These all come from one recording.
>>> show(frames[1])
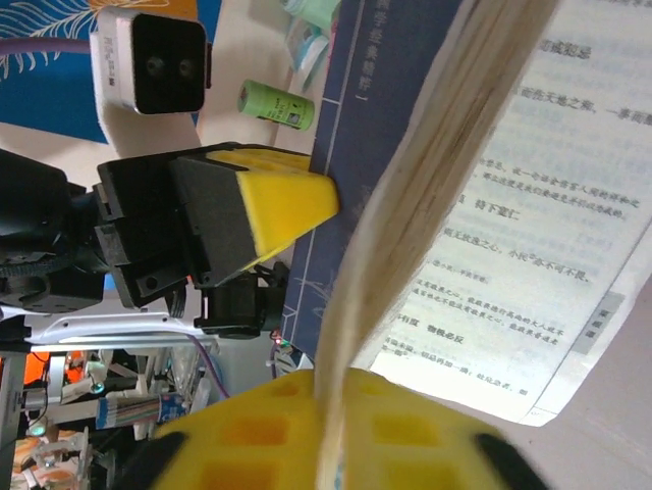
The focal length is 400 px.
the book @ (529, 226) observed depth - 14.7 centimetres.
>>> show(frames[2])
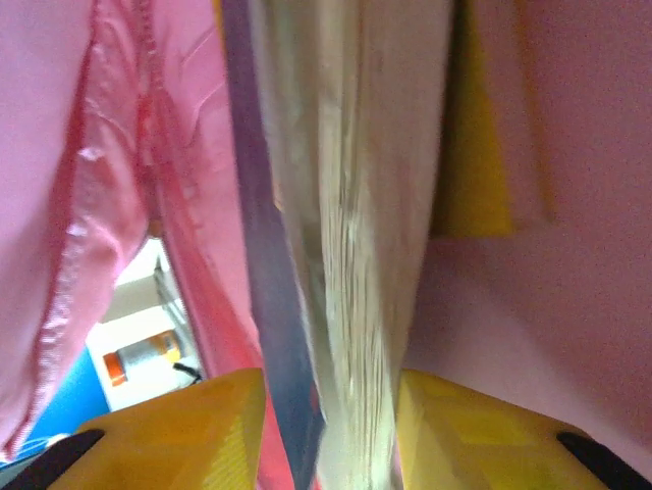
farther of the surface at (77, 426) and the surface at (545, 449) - The surface at (77, 426).
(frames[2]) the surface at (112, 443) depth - 6.1 centimetres.
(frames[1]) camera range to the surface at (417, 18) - 13.0 centimetres.
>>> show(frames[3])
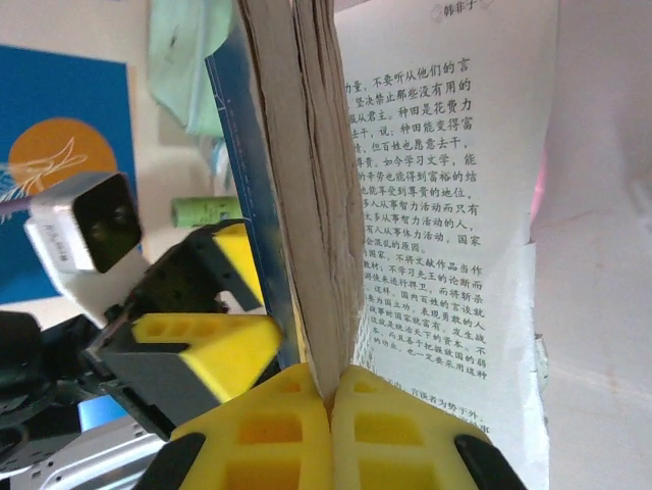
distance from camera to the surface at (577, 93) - 25.7 centimetres.
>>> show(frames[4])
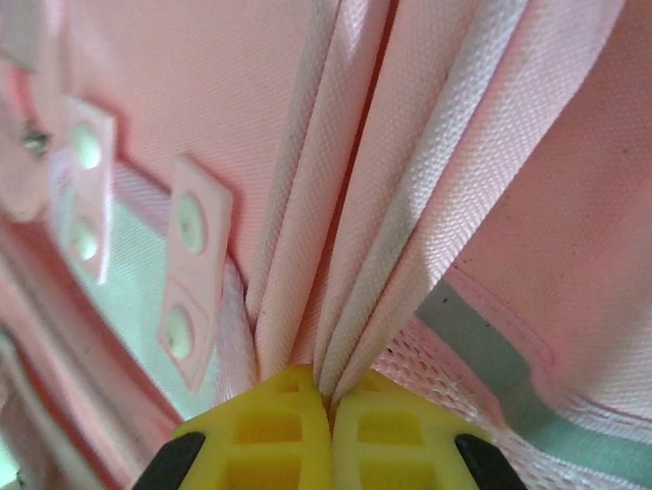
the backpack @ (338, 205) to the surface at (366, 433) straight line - 4.3 centimetres.
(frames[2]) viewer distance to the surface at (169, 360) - 62.6 centimetres.
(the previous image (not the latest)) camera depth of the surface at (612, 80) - 24.1 centimetres.
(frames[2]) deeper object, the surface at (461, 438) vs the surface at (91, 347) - The surface at (91, 347).
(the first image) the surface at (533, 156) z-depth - 14.0 centimetres.
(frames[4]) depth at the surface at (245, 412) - 7.0 centimetres.
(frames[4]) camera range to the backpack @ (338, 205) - 8.1 centimetres.
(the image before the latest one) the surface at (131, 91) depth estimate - 74.4 centimetres.
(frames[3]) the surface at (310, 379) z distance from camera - 8.4 centimetres.
